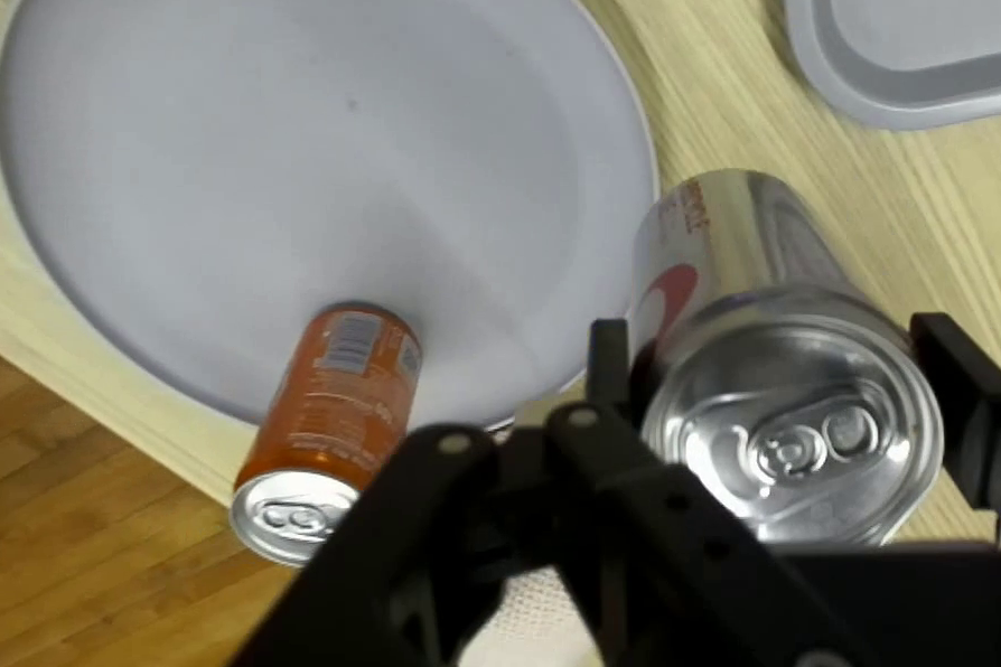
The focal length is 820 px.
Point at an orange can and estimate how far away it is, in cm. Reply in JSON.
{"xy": [345, 385], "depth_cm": 33.2}
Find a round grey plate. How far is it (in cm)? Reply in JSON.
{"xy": [290, 128], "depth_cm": 33.3}
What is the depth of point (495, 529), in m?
0.113
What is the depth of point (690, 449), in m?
0.147
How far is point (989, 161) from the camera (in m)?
0.363
